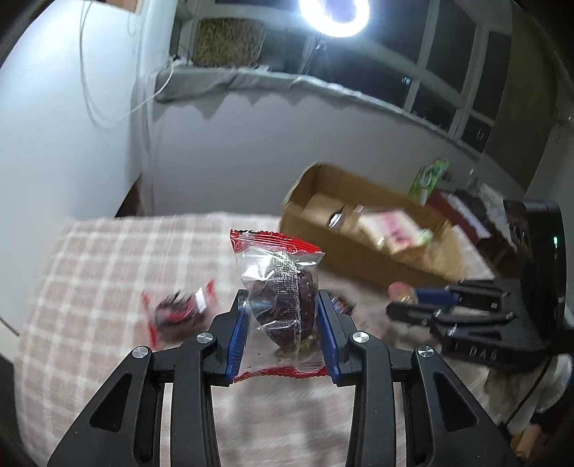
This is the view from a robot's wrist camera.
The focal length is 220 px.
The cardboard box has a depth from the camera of 0.38 m.
